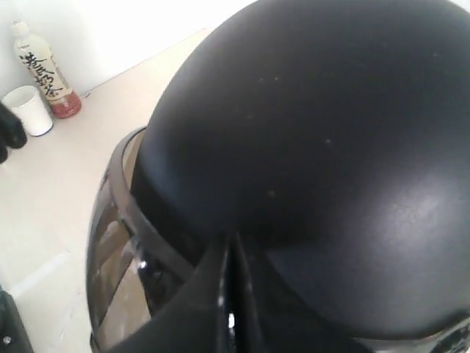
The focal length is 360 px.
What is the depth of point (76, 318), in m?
0.51
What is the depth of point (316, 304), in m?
0.11
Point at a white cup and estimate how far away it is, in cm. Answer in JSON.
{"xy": [28, 110], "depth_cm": 73.9}
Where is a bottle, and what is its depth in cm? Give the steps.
Location: (43, 70)
Opposite edges: (14, 22), (74, 115)
Span in pixels = √((74 - 14)² + (115 - 22)²) = 111 px
True span ≈ 21.9 cm
Distance = focal length · true span / span in pixels = 360 · 21.9 / 111 = 71.0 cm
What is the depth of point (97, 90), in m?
0.90
